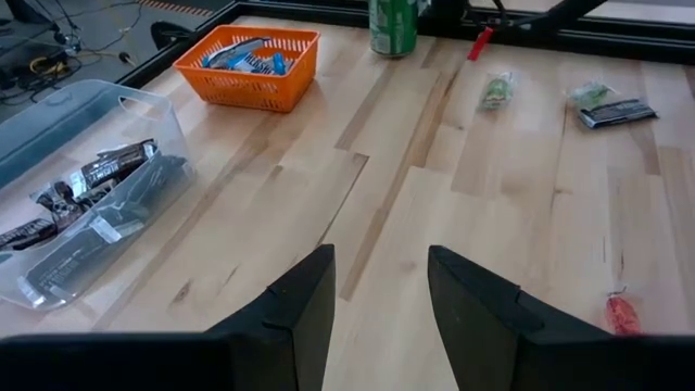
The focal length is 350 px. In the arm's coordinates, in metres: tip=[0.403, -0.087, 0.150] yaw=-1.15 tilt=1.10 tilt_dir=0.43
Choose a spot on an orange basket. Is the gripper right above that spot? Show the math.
Orange basket: at (249, 66)
Going straight down, the gripper lands: below the image
Gap right in the image ≈ -0.134 m
Gap up in the image ≈ 0.337 m
Image right, in the arm's axes = (cos(yaw), sin(yaw)) = (cos(-1.15), sin(-1.15)) = (0.408, -0.913)
Image up, in the arm's axes = (-sin(yaw), cos(yaw)) = (0.913, 0.408)
Move = gap right * image right + gap up * image up = -0.134 * (0.408, -0.913) + 0.337 * (0.913, 0.408) = (0.253, 0.260) m
New position = tip + move = (0.403, -0.087) + (0.253, 0.260) = (0.656, 0.173) m
Length of the move = sqrt(0.253^2 + 0.260^2) = 0.363 m
Lined up (within 0.02 m)? 0.363 >= 0.02, so no
